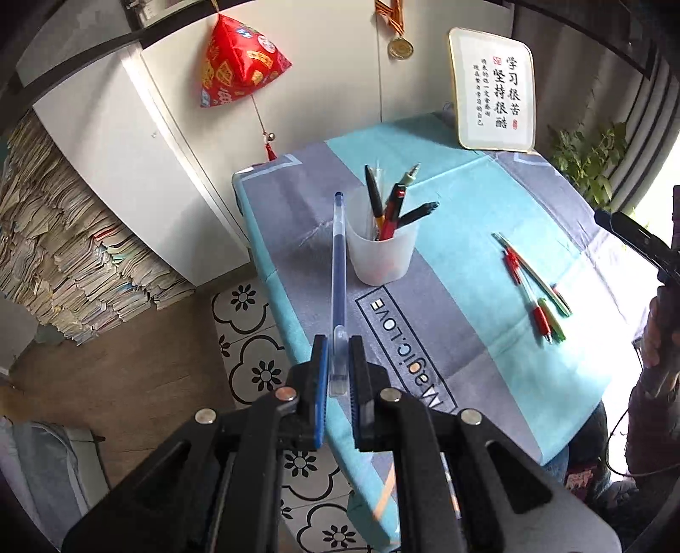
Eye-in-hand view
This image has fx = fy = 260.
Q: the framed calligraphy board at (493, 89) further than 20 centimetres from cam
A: yep
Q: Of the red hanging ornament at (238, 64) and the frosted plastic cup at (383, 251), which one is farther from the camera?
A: the red hanging ornament
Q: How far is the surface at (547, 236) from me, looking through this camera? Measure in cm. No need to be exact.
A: 30 centimetres
